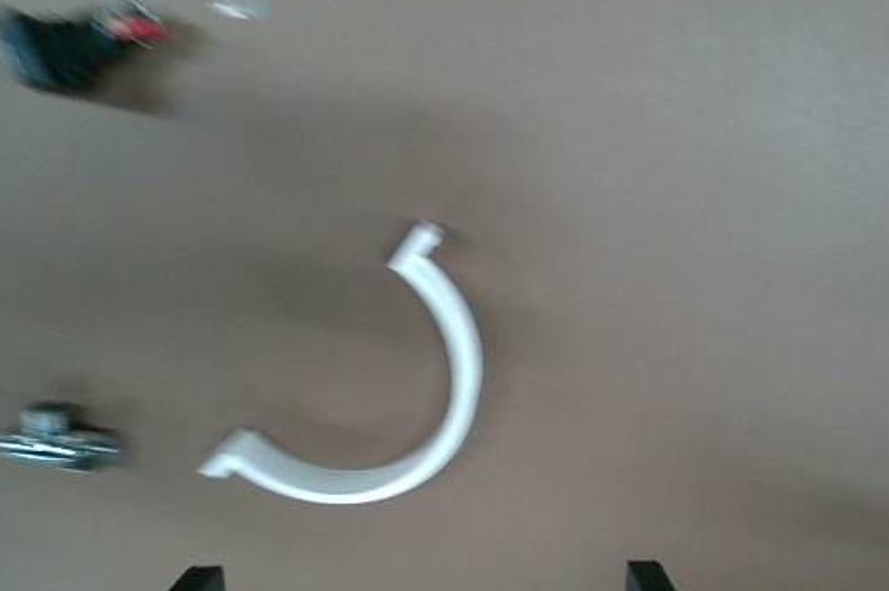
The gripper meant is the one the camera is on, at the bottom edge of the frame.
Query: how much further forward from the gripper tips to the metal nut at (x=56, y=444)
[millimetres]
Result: 234 mm.
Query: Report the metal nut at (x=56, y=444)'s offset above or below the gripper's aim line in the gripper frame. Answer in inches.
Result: Down by 1.2 in.
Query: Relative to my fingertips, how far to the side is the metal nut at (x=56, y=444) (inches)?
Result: Left by 9.4 in.
